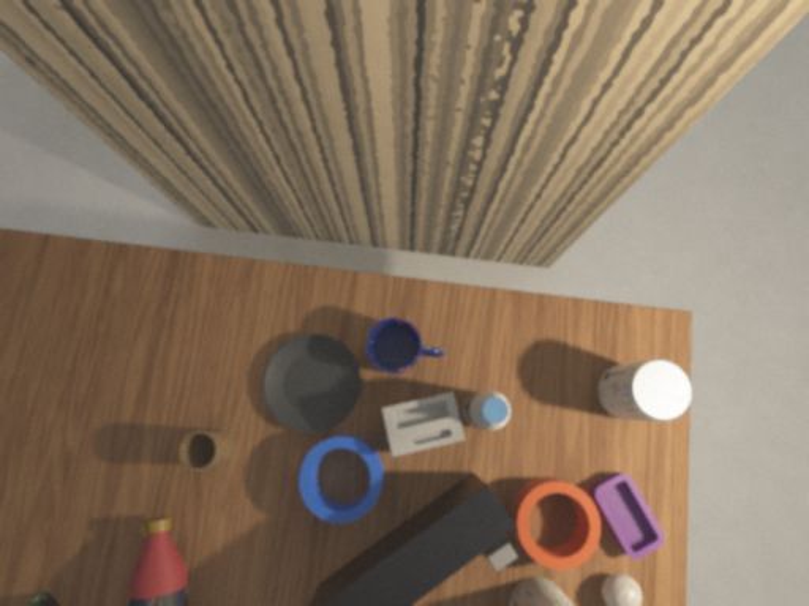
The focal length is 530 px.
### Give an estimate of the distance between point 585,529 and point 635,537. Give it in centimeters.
7.8

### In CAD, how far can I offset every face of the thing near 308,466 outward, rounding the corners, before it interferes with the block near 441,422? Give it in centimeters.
2.0

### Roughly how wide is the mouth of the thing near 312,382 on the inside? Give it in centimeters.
13.0

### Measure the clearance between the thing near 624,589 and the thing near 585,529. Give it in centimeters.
4.4

